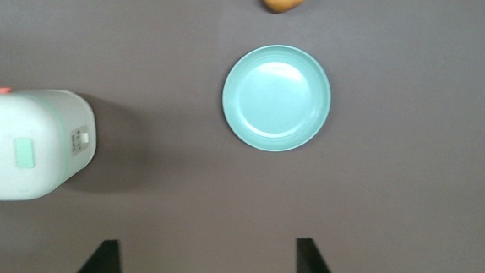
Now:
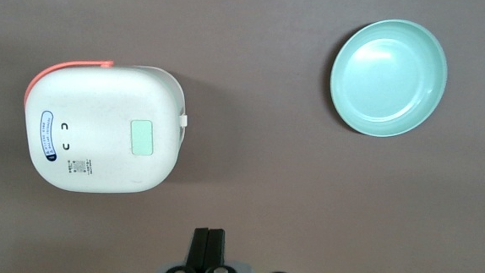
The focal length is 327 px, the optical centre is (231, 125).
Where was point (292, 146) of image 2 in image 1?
[197, 160]
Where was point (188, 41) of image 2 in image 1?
[98, 67]
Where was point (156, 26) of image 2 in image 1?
[70, 55]
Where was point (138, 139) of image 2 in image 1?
[22, 154]
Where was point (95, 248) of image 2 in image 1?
[25, 252]
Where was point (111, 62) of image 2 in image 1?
[8, 89]
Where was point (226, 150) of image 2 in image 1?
[137, 163]
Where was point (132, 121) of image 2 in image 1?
[15, 139]
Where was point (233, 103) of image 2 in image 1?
[141, 121]
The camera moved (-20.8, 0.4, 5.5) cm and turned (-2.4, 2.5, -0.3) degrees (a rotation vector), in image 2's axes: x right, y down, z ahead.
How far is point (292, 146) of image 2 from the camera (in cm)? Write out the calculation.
Match in image 1: (197, 160)
Lens distortion: small
Corrected for the turn = (197, 160) rotated by (2.4, -2.5, 0.3) degrees = (183, 146)
Shift in x = 183 − 292 = -109 px
Pixels from centre = 183 − 231 = -48 px
Depth = (focal length × move right − pixels from centre × move ahead) / shift = (327 × (-20.8) − (-48) × 5.5) / (-109) = (-6801.6 − (-264)) / (-109) = -6537.6 / (-109) = 60.0 cm
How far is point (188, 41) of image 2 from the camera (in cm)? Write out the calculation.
Match in image 1: (98, 67)
Lens distortion: small
Corrected for the turn = (98, 67) rotated by (2.4, -2.5, 0.3) degrees = (80, 51)
Shift in x = 80 − 188 = -108 px
Pixels from centre = 80 − 231 = -151 px
Depth = (focal length × move right − pixels from centre × move ahead) / shift = (327 × (-20.8) − (-151) × 5.5) / (-108) = (-6801.6 − (-830.5)) / (-108) = -5971.1 / (-108) = 55.3 cm
